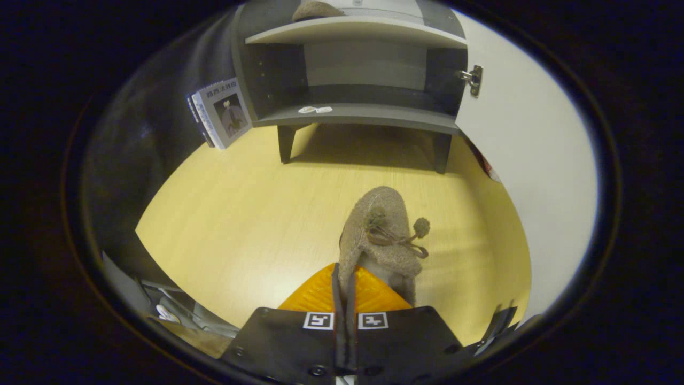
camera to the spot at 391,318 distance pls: Looking through the camera, the spot at 391,318 is about 6.2 centimeters away.
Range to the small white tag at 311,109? The scene depth at the small white tag at 311,109 is 26.8 centimeters.
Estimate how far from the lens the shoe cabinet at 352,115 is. Seen from the camera, the shoe cabinet at 352,115 lies at a depth of 24.2 centimeters.
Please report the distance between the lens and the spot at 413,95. The spot at 413,95 sits 33.0 centimeters from the camera.
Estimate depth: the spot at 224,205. The spot at 224,205 appears at a camera distance of 30.2 centimeters.
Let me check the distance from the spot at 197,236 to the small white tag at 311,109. The real-world distance between the spot at 197,236 and the small white tag at 311,109 is approximately 35.8 centimeters.
